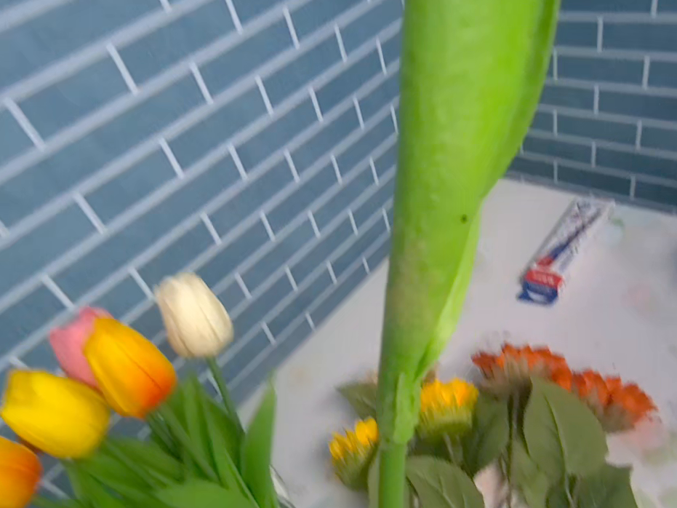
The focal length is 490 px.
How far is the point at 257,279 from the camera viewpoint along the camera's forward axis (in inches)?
24.89

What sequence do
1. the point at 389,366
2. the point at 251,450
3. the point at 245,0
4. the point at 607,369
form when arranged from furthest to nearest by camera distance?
1. the point at 245,0
2. the point at 607,369
3. the point at 251,450
4. the point at 389,366

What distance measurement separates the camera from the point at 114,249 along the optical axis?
50.7 centimetres

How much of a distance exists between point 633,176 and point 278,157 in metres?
0.525

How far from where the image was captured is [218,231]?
1.893 ft

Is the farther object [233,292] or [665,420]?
[233,292]

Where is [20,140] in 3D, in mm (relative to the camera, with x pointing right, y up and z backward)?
(-252, 82, -436)

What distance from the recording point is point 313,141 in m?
0.633

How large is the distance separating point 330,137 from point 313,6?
0.138 meters

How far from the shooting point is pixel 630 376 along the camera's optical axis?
0.476 metres

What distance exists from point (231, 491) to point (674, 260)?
1.904 ft

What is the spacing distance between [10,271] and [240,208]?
223mm

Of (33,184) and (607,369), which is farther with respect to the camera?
(607,369)

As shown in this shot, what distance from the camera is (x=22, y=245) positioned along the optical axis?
454 millimetres

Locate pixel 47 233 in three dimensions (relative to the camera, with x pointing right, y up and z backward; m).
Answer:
(-0.252, 0.014, -0.465)

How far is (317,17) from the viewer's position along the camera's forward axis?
59.1cm

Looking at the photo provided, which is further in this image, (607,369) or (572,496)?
(607,369)

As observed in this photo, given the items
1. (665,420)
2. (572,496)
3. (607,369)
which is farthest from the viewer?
(607,369)

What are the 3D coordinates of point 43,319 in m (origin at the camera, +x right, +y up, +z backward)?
(-0.268, -0.060, -0.481)

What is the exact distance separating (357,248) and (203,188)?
26.1 cm

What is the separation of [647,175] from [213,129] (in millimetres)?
602

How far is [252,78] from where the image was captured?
55.8cm

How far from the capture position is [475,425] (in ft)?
1.467
